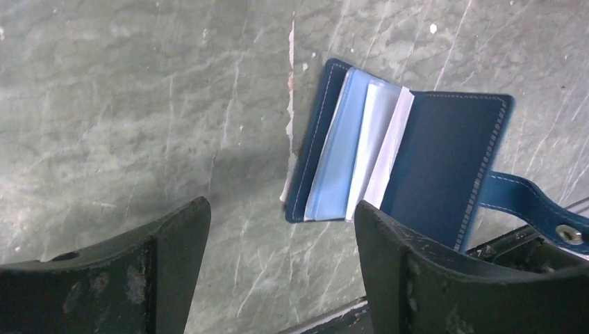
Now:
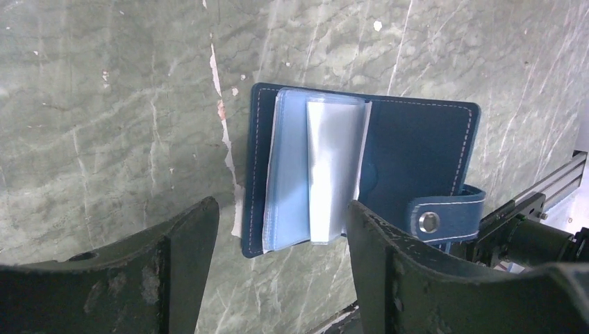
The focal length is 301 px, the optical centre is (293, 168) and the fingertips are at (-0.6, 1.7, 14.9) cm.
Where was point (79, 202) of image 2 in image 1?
[163, 141]
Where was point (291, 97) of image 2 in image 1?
[358, 76]
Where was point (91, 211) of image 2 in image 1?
[170, 151]
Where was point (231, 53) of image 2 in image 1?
[307, 31]
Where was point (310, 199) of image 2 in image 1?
[352, 178]
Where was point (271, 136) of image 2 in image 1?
[335, 109]
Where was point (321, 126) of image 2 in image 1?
[375, 109]
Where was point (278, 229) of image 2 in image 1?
[324, 200]
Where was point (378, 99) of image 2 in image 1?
[423, 93]
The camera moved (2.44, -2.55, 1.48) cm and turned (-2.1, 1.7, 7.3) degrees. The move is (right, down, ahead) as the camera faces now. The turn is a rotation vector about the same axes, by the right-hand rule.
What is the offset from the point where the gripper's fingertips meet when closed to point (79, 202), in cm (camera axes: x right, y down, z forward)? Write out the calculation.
In image 1: (163, 141)
Lens distortion: small
Without the rotation = (163, 141) rotated by (2.1, -1.7, -7.3) degrees = (149, 147)
Disparity in x = 149 − 79 = 70 px
Pixels from centre = 149 − 293 = -144 px
Depth = (focal length × move right − pixels from centre × move ahead) ÷ disparity = (301 × 2.44 − (-144) × 1.48) ÷ 70 = (734.44 − (-213.12)) ÷ 70 = 947.56 ÷ 70 = 13.5 cm
Right of the camera = (x − centre x) × depth ÷ focal length = (79 − 293) × 13.5 ÷ 301 = -9.6 cm
Down from the camera = (y − centre y) × depth ÷ focal length = (202 − 168) × 13.5 ÷ 301 = 1.5 cm
From the fingertips = (right, down, depth) − fingertips = (-9.6, 1.5, 13.5) − (-0.6, 1.7, 14.9) = (-9.0, -0.2, -1.4) cm
Between the fingers? no
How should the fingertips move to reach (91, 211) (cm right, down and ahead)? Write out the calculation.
In image 1: (170, 151)
Lens distortion: small
Without the rotation = (170, 151) rotated by (2.1, -1.7, -7.3) degrees = (157, 156)
Disparity in x = 157 − 91 = 66 px
Pixels from centre = 157 − 293 = -136 px
Depth = (focal length × move right − pixels from centre × move ahead) ÷ disparity = (301 × 2.44 − (-136) × 1.48) ÷ 66 = (734.44 − (-201.28)) ÷ 66 = 935.72 ÷ 66 = 14.2 cm
Right of the camera ≈ -9.7 cm
Down from the camera ≈ 2.0 cm
From the fingertips = (right, down, depth) − fingertips = (-9.7, 2.0, 14.2) − (-0.6, 1.7, 14.9) = (-9.1, 0.3, -0.7) cm
Between the fingers? no
